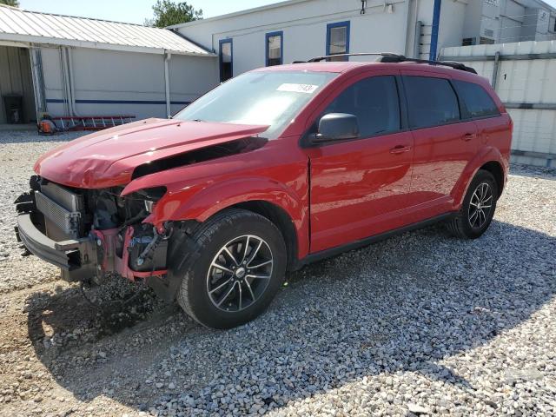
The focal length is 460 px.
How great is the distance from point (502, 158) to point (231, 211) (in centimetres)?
385

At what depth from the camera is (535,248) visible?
531 cm

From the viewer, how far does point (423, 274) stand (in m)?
4.46

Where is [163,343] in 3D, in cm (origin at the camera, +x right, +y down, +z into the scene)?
(-80, 95, 319)

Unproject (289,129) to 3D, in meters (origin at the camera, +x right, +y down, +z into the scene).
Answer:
(0.09, -0.60, 3.46)

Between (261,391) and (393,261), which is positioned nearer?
(261,391)

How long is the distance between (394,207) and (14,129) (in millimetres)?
16892

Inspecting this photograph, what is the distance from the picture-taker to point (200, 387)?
107 inches

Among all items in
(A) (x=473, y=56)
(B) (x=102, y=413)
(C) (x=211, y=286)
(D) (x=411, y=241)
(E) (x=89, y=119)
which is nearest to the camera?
(B) (x=102, y=413)

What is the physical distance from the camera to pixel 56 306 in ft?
11.9

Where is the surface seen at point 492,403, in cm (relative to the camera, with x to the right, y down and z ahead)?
(123, 112, 262)

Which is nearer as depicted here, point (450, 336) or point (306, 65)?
point (450, 336)

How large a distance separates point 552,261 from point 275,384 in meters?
3.67

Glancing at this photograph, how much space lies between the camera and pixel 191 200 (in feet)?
9.46

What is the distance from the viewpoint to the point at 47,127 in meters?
15.4

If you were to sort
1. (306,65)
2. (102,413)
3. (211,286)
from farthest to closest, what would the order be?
(306,65) > (211,286) > (102,413)

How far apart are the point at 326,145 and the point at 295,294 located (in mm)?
1306

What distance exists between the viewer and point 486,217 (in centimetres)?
557

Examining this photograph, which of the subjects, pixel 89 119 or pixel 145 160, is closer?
pixel 145 160

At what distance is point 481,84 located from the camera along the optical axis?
5383mm

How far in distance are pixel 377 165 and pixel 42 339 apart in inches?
116

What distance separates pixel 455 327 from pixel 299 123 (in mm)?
1952

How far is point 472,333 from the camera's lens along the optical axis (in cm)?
338
